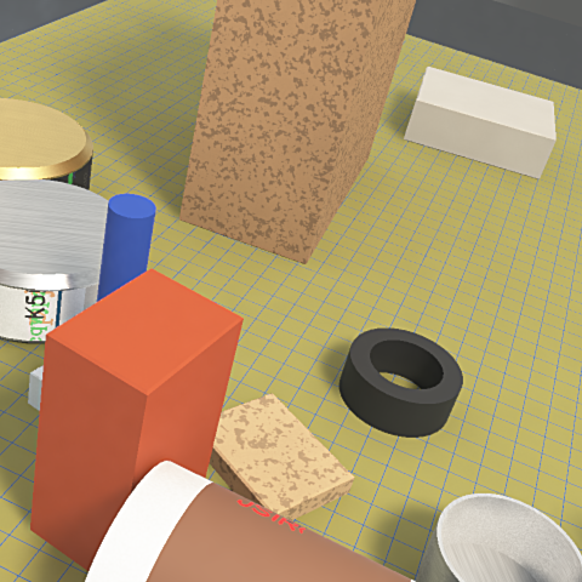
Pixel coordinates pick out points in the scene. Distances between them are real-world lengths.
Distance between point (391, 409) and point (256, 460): 6.6 centimeters
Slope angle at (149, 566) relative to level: 40°
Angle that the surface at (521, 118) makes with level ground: 0°
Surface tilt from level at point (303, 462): 0°
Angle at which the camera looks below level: 33°
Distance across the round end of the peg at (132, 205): 1.7 centimeters
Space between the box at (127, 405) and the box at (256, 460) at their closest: 1.4 centimeters
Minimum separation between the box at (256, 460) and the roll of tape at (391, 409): 3.3 centimeters
